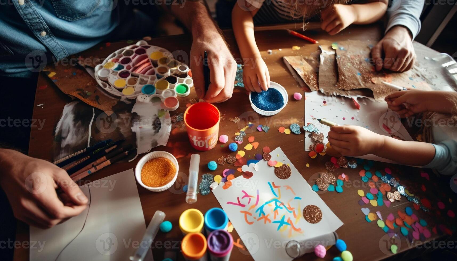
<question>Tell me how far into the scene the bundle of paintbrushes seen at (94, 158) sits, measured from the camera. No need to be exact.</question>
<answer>Looks like 20 inches.</answer>
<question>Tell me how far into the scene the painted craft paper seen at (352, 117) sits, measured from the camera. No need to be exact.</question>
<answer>Looks like 25 inches.</answer>
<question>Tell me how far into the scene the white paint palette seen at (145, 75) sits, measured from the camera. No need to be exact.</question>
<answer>Looks like 25 inches.</answer>
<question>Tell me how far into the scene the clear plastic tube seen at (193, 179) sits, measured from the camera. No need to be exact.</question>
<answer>Looks like 20 inches.</answer>
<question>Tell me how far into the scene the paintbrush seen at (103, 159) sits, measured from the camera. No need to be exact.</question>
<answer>Looks like 20 inches.</answer>
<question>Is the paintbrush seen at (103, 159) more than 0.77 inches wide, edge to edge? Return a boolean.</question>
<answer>False</answer>
